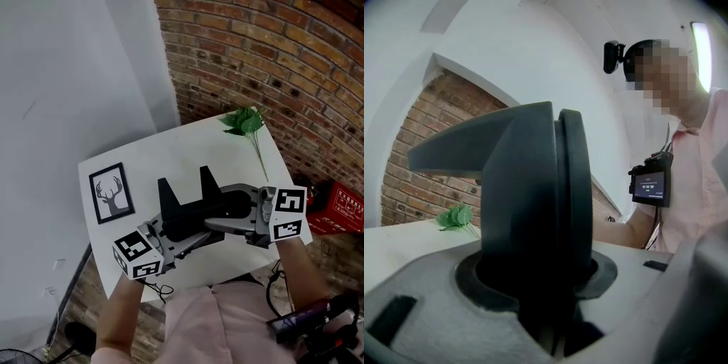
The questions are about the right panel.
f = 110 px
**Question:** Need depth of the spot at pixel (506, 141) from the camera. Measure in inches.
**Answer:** 2.7in

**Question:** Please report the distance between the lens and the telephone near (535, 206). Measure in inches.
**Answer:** 2.5in

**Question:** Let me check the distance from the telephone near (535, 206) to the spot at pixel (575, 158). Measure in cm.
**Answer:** 4.0cm

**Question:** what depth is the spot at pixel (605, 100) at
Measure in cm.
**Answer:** 115.9cm

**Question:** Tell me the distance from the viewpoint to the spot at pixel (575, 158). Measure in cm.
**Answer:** 6.9cm

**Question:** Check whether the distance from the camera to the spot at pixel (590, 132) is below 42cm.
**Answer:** no

